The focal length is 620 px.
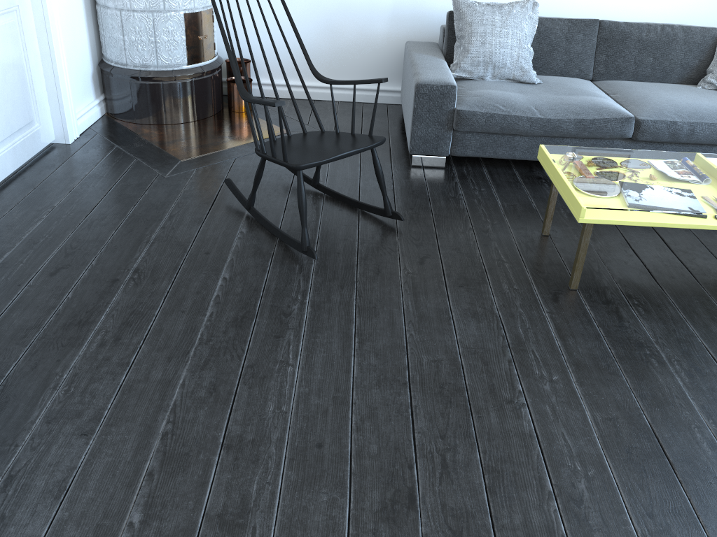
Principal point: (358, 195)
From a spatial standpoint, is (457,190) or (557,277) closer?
(557,277)

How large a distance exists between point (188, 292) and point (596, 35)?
2960 millimetres

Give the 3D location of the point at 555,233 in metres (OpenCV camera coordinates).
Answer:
(0.90, 0.17, 2.81)

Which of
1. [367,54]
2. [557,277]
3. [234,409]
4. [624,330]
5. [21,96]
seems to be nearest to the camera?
[234,409]

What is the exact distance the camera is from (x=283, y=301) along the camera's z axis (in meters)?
2.25

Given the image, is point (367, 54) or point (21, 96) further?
point (367, 54)

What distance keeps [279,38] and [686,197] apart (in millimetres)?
8734

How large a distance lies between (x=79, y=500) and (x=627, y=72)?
3.67 metres

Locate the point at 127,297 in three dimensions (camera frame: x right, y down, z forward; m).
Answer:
(-0.83, 0.37, 2.22)

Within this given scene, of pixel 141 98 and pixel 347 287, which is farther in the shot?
pixel 141 98

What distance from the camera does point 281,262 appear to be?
2.48 meters

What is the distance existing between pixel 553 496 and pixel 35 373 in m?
1.52

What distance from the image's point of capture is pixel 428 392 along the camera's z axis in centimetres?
187

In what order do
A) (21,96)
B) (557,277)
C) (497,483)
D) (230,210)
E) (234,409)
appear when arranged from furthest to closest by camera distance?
(21,96) > (230,210) > (557,277) > (234,409) > (497,483)

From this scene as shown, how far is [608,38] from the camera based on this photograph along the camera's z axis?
3837 millimetres

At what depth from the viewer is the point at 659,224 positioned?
7.18ft

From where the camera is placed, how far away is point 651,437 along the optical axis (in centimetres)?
175

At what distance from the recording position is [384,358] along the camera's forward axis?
78.7 inches

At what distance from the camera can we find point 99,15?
368 centimetres

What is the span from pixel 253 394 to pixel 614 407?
42.5 inches

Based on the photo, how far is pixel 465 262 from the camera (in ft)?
8.36

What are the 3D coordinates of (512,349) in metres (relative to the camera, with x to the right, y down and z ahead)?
(0.52, 0.52, 2.07)

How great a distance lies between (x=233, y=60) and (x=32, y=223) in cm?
112
